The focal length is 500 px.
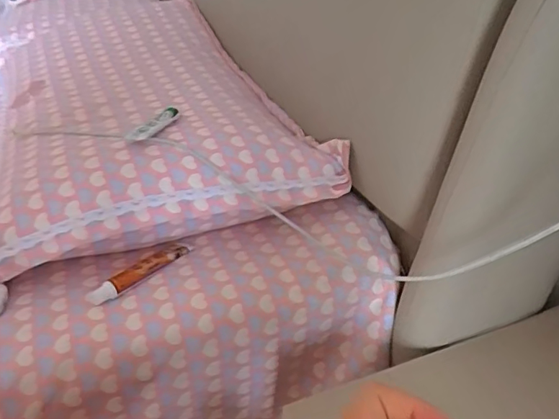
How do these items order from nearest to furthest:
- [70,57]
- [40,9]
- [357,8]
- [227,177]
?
[227,177] < [70,57] < [40,9] < [357,8]

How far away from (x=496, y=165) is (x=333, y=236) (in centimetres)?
20.1

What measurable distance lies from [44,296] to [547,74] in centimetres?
47.1

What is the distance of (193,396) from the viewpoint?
478mm

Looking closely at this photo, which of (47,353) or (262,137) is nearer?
(47,353)

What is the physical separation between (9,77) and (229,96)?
0.47m

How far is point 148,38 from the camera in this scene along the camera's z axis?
2.673 ft

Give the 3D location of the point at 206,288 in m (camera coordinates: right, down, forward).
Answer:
(-0.072, 0.078, 0.486)

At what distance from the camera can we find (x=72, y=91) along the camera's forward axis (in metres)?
0.69

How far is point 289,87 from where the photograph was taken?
1759 mm

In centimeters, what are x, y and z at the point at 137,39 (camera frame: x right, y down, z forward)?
(-23.3, -28.0, 80.1)

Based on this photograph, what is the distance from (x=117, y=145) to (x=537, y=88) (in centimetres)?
39.5

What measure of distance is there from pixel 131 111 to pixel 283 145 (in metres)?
0.21

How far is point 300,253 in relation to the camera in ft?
1.75

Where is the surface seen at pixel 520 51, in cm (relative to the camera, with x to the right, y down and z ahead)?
(16.4, -10.8, 34.5)

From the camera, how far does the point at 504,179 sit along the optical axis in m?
0.39

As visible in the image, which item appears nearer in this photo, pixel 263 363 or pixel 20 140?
pixel 263 363

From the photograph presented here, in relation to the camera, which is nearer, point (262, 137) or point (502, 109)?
point (502, 109)

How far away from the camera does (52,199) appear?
48.1cm

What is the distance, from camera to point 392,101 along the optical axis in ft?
5.79

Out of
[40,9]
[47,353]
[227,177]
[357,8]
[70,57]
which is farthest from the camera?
[357,8]

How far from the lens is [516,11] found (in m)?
0.35

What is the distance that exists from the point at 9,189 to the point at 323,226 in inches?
13.21
